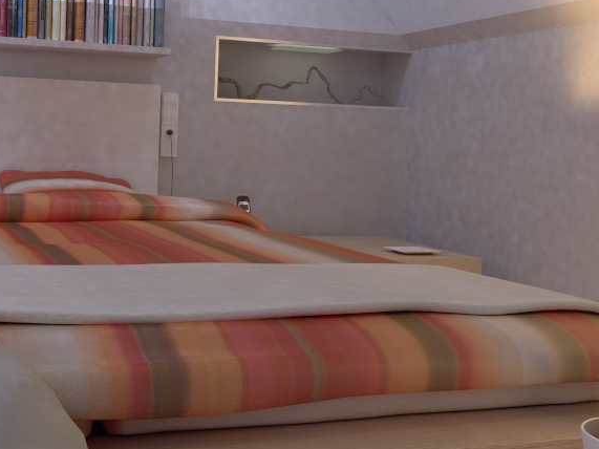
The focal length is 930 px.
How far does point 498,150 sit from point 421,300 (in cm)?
263

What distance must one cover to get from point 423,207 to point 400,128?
41 centimetres

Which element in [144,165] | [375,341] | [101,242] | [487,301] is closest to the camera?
[375,341]

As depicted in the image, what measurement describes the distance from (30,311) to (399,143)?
3.55 m

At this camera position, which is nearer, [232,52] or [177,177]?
[177,177]

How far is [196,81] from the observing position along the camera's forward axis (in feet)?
13.7

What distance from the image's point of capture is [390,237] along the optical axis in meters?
4.67

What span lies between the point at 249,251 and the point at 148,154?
1949 mm

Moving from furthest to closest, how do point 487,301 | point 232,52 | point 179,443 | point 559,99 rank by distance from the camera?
point 232,52
point 559,99
point 487,301
point 179,443

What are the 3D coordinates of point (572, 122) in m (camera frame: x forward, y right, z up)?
(3.59, 1.02, 0.39)

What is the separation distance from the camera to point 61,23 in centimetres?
373

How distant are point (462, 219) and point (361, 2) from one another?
1.16 metres

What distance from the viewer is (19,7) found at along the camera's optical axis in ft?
12.0

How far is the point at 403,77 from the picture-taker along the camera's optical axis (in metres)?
4.71

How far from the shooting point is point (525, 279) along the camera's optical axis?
12.6ft

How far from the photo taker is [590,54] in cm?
349

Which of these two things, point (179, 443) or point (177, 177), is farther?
point (177, 177)

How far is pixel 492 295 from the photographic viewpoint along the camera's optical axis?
63.1 inches

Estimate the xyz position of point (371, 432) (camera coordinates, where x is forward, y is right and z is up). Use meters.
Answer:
(1.29, 0.10, -0.28)

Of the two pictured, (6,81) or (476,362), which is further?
(6,81)

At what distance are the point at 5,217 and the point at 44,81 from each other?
117cm

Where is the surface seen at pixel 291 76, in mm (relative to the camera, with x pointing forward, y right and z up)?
(4702, -43, 754)

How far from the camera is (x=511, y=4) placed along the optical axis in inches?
148
